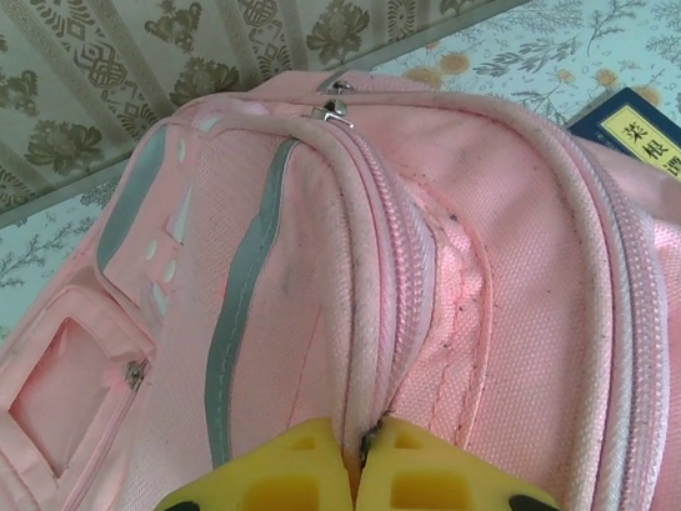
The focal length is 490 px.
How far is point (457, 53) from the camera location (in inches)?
19.24

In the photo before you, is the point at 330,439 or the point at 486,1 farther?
the point at 486,1

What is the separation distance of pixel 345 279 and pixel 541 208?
0.054m

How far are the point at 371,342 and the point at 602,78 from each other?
485mm

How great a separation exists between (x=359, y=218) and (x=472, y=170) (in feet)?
0.155

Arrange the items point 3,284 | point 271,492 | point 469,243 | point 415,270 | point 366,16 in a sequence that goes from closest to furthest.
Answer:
point 271,492, point 415,270, point 469,243, point 3,284, point 366,16

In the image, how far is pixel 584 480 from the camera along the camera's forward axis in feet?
0.280

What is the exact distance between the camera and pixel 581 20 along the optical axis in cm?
49.2

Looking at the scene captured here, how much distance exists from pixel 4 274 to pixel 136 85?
205mm

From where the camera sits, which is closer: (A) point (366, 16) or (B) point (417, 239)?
(B) point (417, 239)

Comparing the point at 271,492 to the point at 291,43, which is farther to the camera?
the point at 291,43

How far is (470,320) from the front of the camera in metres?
0.105

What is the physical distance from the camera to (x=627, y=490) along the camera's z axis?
8.5 cm

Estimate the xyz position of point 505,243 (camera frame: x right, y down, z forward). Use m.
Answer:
(0.038, -0.003, 0.112)

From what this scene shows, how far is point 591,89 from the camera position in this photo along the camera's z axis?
45.6cm

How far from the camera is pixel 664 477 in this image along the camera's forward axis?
0.092 meters

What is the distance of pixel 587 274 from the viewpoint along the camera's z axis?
100 millimetres

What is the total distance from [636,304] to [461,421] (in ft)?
0.138

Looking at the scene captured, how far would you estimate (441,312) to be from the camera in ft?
0.341

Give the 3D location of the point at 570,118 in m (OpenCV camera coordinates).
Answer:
(0.211, -0.126, 0.444)

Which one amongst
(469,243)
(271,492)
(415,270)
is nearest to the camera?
(271,492)

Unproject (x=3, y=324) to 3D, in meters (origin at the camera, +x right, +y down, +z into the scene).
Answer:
(-0.286, 0.058, 0.410)

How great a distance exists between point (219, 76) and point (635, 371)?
1.483 ft
